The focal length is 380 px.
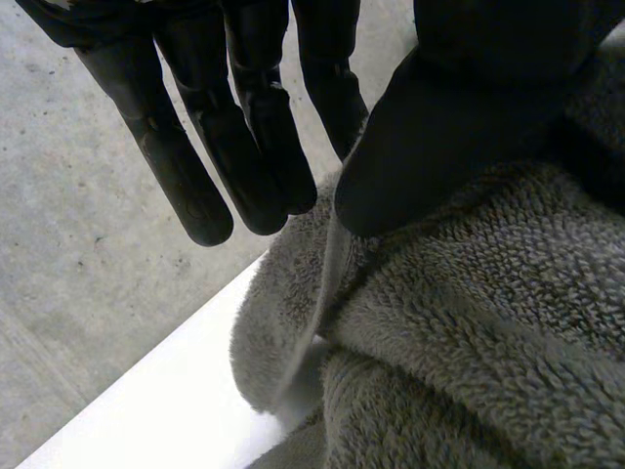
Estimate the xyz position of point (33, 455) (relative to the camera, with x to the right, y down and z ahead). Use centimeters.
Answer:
(-31.4, 24.5, 42.7)

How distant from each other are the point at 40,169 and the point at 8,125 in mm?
63

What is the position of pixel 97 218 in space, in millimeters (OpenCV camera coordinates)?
(-299, -27, 527)

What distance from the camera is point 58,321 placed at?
1.558 ft

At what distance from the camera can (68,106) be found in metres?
0.529

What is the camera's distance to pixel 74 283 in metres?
0.494

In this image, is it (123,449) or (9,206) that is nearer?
(123,449)

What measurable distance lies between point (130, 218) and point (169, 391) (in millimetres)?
284

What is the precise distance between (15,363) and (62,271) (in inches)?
4.58

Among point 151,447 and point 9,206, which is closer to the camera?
point 151,447

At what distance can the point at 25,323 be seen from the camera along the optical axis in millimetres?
454

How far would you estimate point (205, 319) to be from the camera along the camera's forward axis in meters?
0.532

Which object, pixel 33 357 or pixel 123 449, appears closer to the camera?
pixel 123 449

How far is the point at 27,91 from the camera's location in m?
0.500

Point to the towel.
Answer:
[469, 333]

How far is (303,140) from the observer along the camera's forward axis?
817mm

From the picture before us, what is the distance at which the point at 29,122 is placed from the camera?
495 mm

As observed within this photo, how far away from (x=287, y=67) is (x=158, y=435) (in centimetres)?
74.3
